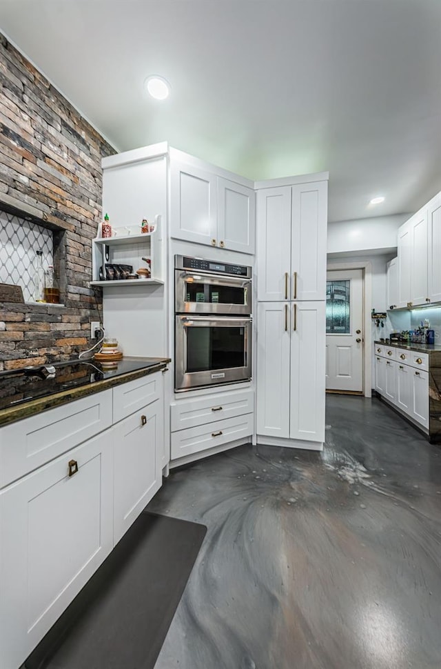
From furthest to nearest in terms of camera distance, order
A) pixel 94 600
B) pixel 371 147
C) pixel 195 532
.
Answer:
pixel 371 147 > pixel 195 532 > pixel 94 600

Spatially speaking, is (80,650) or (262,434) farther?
(262,434)

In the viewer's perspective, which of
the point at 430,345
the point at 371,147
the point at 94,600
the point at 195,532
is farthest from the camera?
the point at 430,345

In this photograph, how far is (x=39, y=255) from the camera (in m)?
1.73

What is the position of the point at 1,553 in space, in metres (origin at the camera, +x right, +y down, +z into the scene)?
(-0.61, 0.61, 0.73)

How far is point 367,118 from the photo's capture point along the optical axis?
6.98 ft

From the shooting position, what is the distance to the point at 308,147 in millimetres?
2473

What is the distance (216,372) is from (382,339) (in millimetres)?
3384

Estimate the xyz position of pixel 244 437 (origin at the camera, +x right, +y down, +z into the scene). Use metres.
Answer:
(0.23, 0.99, 2.51)

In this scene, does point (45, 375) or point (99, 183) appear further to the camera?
point (99, 183)

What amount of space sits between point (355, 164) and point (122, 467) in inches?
134

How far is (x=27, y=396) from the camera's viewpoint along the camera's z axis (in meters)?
0.88

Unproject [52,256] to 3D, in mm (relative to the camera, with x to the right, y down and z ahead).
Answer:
(-1187, -549, 1842)

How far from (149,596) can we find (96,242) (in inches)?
86.0

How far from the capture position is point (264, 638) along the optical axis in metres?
0.96

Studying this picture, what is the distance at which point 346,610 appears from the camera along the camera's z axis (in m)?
1.06

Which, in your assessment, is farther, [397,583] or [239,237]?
[239,237]

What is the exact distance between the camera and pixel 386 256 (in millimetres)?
4340

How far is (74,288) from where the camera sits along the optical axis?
191 cm

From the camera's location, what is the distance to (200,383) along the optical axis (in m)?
2.13

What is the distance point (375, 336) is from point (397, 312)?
19.5 inches

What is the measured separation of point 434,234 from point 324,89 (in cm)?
200

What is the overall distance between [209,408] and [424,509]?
5.13 ft
